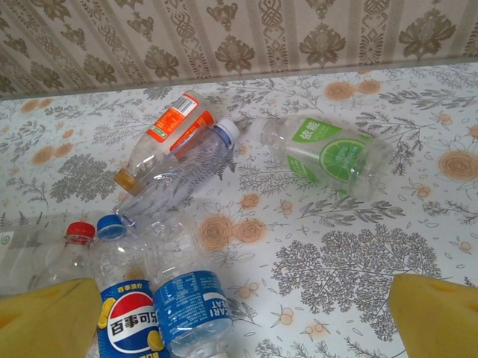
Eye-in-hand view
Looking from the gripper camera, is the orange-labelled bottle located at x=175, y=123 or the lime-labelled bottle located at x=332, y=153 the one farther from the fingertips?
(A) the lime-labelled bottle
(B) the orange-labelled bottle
(B)
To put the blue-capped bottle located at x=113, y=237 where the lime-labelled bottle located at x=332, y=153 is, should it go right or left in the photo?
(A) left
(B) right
(B)
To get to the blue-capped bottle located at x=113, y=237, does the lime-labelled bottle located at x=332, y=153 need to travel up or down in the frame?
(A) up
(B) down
(B)
